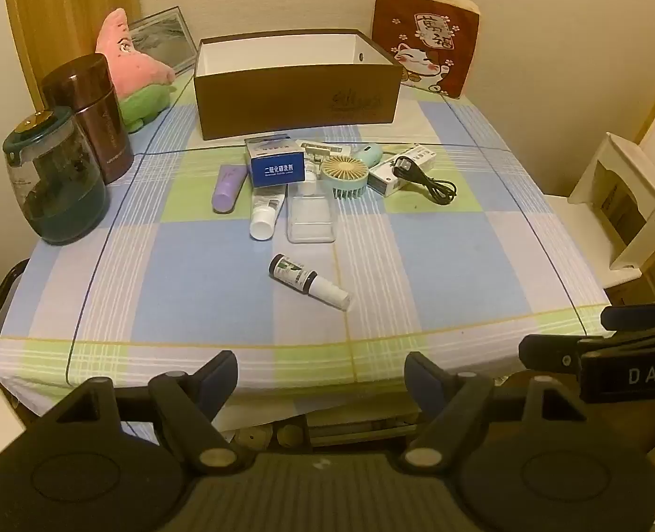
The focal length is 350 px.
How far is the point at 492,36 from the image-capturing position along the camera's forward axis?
0.792 meters

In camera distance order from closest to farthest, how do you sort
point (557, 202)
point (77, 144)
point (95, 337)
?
point (95, 337) < point (77, 144) < point (557, 202)

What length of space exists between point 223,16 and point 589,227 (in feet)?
4.338

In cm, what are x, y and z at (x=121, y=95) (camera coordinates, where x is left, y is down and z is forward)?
(35.4, -29.7, 47.8)

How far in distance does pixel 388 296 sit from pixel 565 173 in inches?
53.82

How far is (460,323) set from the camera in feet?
1.143

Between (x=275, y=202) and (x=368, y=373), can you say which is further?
(x=275, y=202)

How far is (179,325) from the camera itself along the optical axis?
32.6 cm

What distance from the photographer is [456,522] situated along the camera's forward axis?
0.137ft

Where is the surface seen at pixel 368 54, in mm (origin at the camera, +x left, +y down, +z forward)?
(-86, -439, 631)

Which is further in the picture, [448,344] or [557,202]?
[557,202]

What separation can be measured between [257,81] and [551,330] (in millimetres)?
530

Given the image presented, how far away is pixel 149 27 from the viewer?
59.2cm

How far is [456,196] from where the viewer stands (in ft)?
1.591

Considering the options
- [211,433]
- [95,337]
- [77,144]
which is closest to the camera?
[211,433]

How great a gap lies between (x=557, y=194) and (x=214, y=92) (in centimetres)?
147.9

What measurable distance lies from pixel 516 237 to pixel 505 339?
17.1 centimetres

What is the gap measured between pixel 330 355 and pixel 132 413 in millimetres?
246

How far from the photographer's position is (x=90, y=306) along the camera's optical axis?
32.7cm

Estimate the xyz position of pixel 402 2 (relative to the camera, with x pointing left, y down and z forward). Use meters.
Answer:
(-0.162, -0.560, 0.580)

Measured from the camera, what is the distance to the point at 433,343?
0.332 m

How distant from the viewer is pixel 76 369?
0.913ft

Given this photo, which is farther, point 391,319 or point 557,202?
point 557,202
